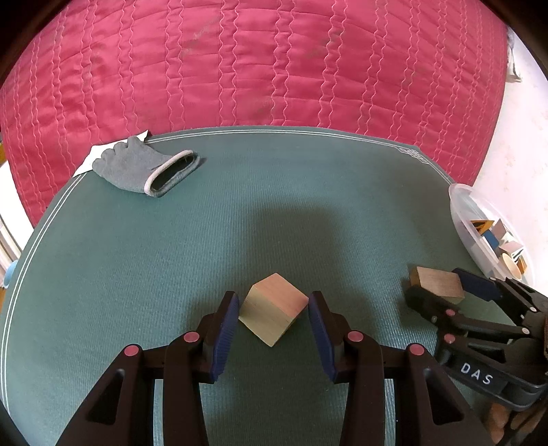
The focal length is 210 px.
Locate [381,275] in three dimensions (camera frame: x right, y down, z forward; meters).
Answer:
(0.087, 0.028, 0.158)

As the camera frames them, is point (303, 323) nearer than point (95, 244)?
Yes

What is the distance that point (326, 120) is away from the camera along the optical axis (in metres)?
0.386

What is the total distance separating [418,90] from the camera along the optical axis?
12.97 inches

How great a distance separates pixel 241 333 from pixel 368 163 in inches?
11.93

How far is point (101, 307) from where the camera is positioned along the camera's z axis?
115 millimetres

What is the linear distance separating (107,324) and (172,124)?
371 millimetres

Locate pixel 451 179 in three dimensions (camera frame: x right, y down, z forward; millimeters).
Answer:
(390, -137, 332)

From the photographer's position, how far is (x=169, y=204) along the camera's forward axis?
0.196 m

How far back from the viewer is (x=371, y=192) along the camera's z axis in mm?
240

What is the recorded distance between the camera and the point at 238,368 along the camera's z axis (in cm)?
10.6

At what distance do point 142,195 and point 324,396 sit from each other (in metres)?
0.253

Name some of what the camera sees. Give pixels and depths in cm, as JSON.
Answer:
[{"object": "wooden cube", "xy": [274, 309], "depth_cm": 11.1}, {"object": "red quilt", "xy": [274, 69], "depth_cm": 29.6}, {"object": "ribbed green mat", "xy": [274, 189], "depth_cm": 22.4}, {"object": "grey knitted glove", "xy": [137, 165], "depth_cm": 21.6}]

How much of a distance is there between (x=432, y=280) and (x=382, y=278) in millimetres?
48

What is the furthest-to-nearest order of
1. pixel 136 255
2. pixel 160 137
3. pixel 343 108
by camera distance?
pixel 343 108 > pixel 160 137 > pixel 136 255

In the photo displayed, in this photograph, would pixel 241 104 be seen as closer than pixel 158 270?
No

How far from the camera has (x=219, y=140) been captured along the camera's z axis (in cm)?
30.5

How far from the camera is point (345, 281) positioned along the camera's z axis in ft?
0.500
